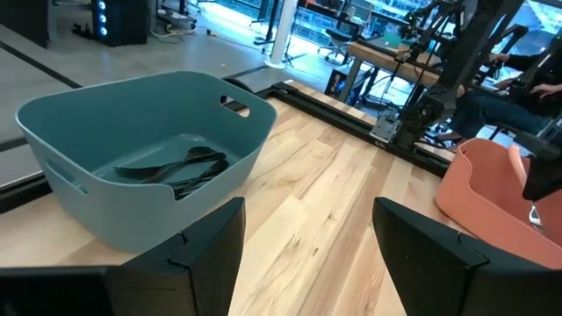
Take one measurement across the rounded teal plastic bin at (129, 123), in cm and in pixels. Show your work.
Real size: about 28.1 cm
Opposite edges: (55, 192), (250, 93)
Size in the image = sqrt((250 - 55)^2 + (192 - 93)^2) = 219 px
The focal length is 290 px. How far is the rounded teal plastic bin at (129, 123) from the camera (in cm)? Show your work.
Depth = focal length * real size / size in the image = 290 * 28.1 / 219 = 37.2 cm
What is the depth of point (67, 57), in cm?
234.1
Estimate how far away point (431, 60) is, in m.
1.981
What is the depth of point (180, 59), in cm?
295.7
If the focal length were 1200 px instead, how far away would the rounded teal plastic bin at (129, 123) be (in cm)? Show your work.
Depth = focal length * real size / size in the image = 1200 * 28.1 / 219 = 154.0 cm
